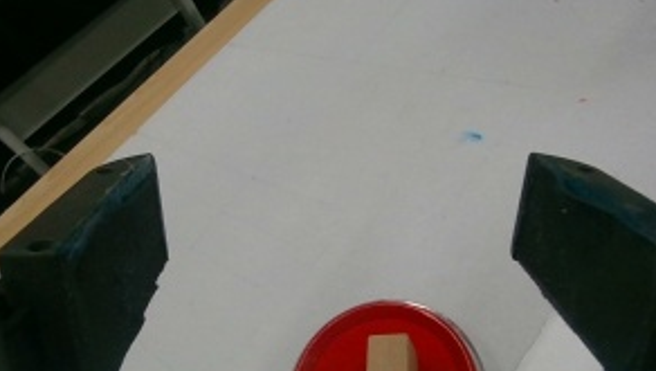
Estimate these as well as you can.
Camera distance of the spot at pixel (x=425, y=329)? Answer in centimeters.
19.8 centimeters
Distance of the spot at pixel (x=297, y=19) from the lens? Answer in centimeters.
43.8 centimeters
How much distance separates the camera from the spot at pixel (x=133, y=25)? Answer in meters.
1.623 meters
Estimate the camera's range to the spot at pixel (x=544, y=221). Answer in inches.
3.8 inches
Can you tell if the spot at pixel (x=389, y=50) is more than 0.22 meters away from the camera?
Yes
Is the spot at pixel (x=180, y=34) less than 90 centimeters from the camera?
No
